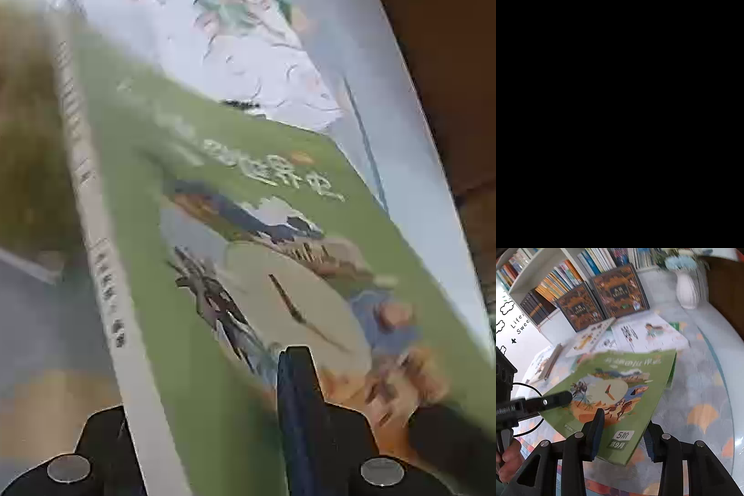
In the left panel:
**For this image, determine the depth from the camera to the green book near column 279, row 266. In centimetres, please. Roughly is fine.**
I'd estimate 19 centimetres.

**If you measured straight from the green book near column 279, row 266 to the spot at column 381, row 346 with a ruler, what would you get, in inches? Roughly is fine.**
It comes to 2 inches.

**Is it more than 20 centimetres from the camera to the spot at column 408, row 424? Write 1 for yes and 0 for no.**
0

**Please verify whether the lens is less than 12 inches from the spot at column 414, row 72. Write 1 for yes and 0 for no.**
0

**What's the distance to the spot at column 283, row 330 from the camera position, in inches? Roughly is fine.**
Looks like 7 inches.

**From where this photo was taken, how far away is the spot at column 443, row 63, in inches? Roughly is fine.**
Its depth is about 21 inches.

